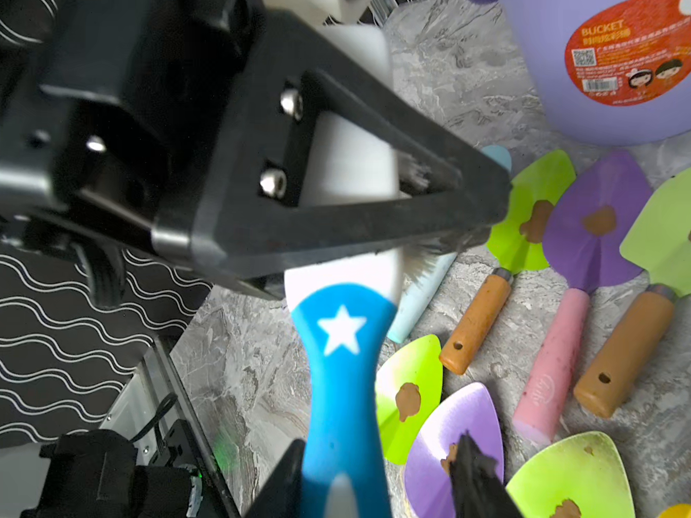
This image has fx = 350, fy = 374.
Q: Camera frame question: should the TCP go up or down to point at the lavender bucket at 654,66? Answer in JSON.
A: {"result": "up"}
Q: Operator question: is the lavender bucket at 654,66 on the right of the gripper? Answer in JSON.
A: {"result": true}
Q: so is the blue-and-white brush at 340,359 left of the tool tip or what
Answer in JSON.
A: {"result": true}
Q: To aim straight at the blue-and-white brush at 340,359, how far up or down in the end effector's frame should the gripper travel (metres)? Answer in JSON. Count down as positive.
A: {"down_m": -0.03}
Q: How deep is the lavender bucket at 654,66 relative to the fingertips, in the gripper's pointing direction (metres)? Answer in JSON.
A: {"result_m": 0.18}
